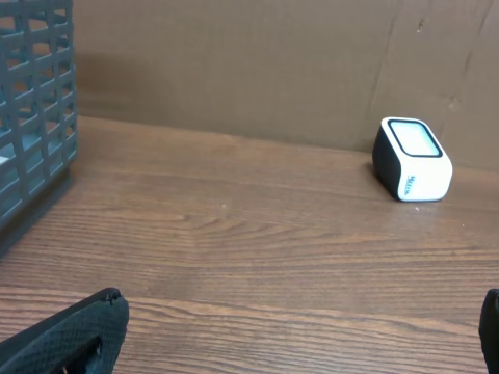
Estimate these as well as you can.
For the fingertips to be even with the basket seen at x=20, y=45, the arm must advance 0.215 metres.
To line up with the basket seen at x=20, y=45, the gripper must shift left.
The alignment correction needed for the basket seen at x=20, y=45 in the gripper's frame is 0.219 metres to the left and 0.058 metres up.
